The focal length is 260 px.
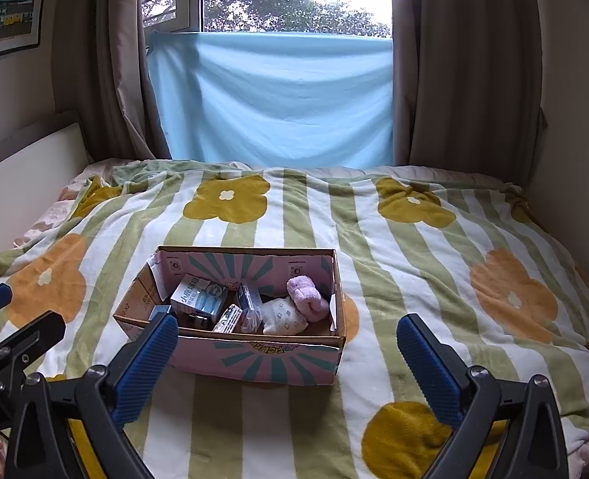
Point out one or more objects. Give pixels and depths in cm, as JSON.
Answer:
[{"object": "blue-and-white carton", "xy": [200, 298], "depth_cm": 41.4}, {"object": "cardboard box", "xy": [260, 358], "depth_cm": 29.6}, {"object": "pink rolled cloth", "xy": [307, 294], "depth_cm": 37.2}, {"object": "flowered blanket", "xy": [434, 249], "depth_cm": 55.1}, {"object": "light blue sheet", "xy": [277, 96], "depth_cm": 99.9}]

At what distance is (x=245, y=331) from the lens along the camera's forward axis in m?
0.38

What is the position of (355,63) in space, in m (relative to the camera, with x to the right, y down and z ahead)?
(0.262, -0.735, 0.894)

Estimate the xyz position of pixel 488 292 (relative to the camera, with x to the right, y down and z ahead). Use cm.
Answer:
(41.3, 11.0, 43.5)

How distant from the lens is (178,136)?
109.0 cm

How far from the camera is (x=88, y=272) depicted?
44.2 centimetres

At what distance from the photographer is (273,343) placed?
0.904 feet

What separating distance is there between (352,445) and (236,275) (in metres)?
0.33

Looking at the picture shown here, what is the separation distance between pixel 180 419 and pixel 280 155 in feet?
3.56

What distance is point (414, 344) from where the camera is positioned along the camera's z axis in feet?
0.31

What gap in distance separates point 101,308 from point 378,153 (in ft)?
3.88

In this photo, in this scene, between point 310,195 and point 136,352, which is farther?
point 310,195

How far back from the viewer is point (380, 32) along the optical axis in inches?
32.65

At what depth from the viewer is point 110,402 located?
5.4 cm

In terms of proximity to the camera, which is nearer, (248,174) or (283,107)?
(248,174)

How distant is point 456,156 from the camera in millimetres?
922

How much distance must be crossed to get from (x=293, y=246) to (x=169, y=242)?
0.920 feet

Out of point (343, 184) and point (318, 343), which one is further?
point (343, 184)
